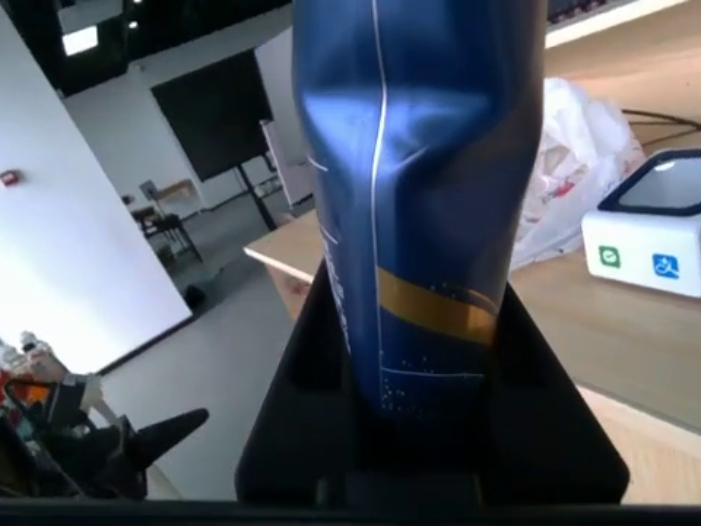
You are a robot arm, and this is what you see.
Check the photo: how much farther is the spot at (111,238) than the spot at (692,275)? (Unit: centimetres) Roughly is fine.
316
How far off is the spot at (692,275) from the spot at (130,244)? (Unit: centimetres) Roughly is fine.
368
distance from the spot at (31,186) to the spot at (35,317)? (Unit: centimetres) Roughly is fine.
87
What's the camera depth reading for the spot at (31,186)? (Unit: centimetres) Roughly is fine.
326
